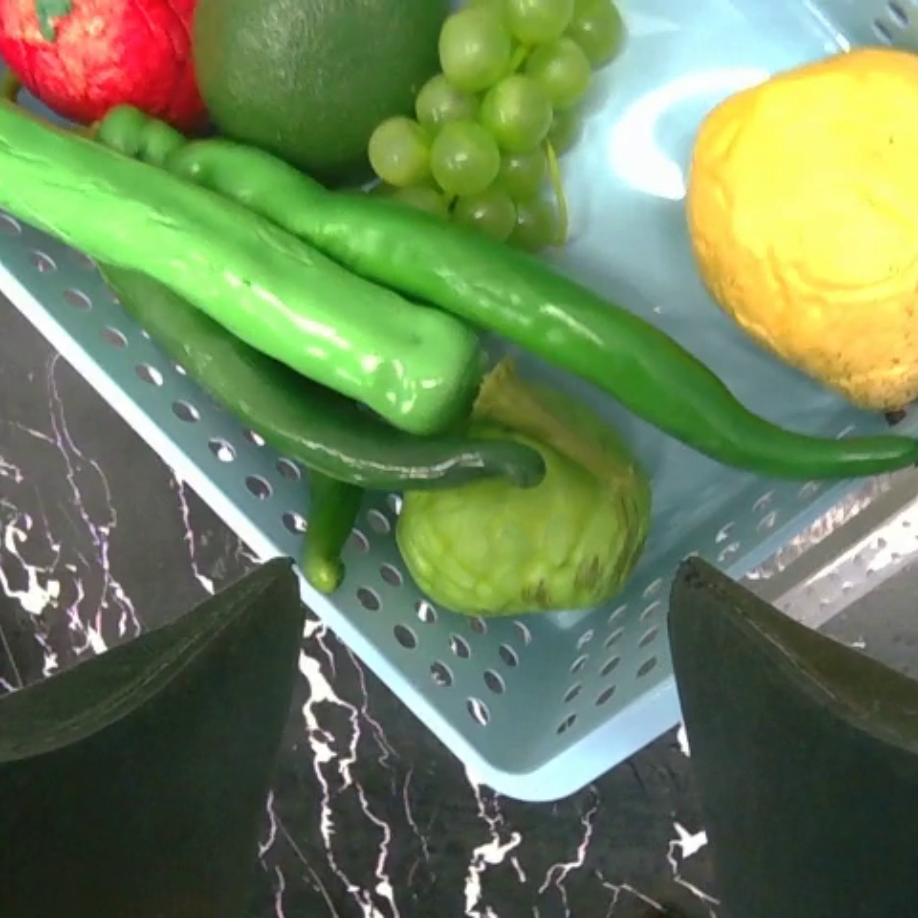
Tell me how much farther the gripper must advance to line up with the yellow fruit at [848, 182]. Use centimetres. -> 7.8 cm.
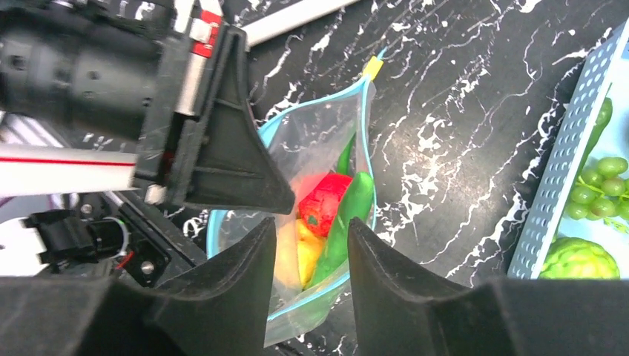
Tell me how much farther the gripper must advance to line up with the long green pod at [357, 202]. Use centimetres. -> 3.8 cm.
